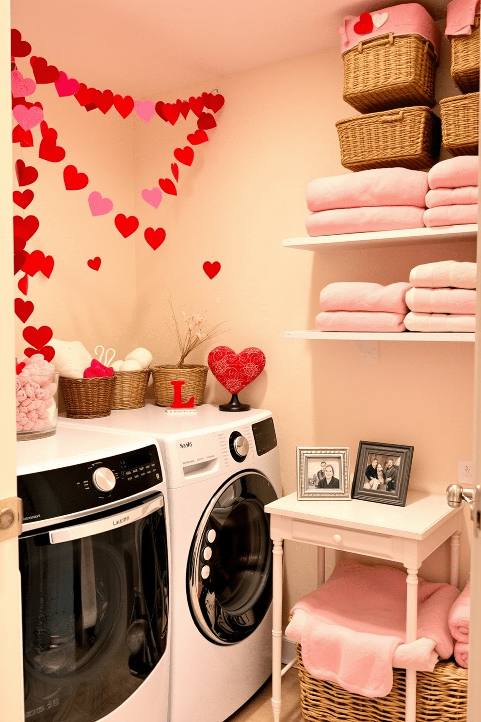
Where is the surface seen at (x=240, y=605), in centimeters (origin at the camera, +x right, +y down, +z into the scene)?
(0, 88, 229)

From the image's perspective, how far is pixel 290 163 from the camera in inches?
101

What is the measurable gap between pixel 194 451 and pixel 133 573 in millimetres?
425

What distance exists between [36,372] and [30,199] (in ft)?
2.00

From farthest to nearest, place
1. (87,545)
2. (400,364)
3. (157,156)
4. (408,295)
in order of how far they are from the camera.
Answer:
(157,156) → (400,364) → (408,295) → (87,545)

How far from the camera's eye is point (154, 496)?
190 centimetres

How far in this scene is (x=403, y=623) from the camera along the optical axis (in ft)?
6.54

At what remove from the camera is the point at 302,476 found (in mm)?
2238

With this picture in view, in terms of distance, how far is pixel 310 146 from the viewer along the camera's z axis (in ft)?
8.20

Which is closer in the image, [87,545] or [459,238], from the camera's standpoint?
[87,545]

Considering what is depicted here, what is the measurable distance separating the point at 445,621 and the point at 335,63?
2008 mm

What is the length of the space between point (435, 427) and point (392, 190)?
849mm

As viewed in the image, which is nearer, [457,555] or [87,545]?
[87,545]

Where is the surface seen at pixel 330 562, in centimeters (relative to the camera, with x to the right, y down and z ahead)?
(36, 80, 253)

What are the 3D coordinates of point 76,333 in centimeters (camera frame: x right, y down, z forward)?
(-70, -12, 273)

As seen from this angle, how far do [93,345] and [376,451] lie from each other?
4.33ft

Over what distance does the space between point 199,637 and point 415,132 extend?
5.80 ft

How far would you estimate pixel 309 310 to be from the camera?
2535mm

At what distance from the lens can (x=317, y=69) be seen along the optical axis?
2465 millimetres

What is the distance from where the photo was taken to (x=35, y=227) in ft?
7.17

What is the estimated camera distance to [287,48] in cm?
243

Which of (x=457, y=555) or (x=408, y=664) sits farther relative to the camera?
(x=457, y=555)

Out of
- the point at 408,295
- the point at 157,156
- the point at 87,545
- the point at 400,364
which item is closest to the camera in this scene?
the point at 87,545
